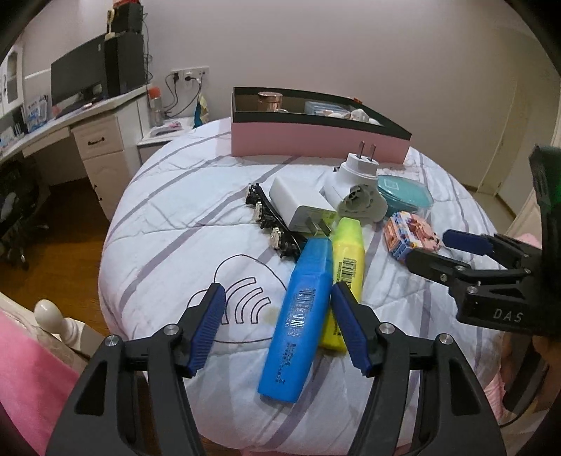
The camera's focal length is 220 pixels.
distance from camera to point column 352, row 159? 16.9 cm
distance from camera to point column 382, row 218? 18.5 cm
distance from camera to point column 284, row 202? 16.2 cm
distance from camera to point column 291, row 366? 8.3 cm
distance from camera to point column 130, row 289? 11.6 cm
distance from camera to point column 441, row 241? 17.7 cm
